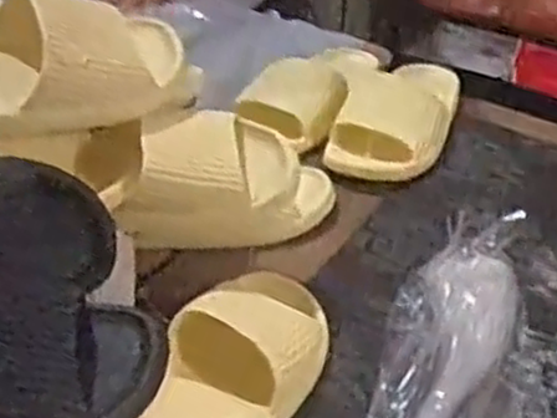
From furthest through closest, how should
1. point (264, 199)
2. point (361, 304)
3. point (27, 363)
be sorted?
point (361, 304) → point (264, 199) → point (27, 363)

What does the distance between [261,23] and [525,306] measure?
56.8 cm

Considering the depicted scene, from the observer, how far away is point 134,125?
0.694m

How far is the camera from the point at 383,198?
907 millimetres

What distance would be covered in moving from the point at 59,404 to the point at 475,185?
46.6cm

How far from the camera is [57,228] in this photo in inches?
26.35

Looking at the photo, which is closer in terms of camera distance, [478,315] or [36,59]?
[36,59]

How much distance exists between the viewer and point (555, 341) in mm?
737

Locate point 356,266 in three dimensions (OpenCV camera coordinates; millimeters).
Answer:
(68, 51, 820)

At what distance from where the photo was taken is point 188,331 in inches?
25.93

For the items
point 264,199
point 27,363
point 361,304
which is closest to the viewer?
point 27,363

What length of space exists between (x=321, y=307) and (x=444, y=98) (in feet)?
1.153

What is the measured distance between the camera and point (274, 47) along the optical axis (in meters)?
1.189

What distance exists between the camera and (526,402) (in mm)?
685

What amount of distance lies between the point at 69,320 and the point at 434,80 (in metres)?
0.523

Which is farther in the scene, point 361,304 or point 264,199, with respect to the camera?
point 361,304

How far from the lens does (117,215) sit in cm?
68.9

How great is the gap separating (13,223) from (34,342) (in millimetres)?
87

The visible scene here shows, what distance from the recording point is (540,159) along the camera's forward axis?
96.1 centimetres

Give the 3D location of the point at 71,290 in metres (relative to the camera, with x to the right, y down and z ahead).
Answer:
(-0.148, 0.058, 0.662)

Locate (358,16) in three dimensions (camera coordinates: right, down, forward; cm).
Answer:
(18.8, -45.2, 225.7)

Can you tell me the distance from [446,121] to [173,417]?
0.479 m

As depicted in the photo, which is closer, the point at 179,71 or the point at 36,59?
the point at 36,59
